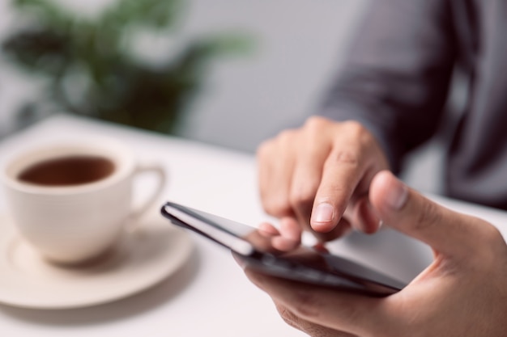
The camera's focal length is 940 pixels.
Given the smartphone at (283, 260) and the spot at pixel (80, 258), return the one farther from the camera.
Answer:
The spot at pixel (80, 258).
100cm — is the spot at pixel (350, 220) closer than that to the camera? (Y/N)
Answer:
Y.
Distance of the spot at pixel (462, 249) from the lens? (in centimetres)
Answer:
Approx. 52.8cm.
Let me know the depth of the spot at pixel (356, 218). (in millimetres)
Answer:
Approx. 698mm.
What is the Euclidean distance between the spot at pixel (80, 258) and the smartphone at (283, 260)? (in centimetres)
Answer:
Approx. 24.6cm.
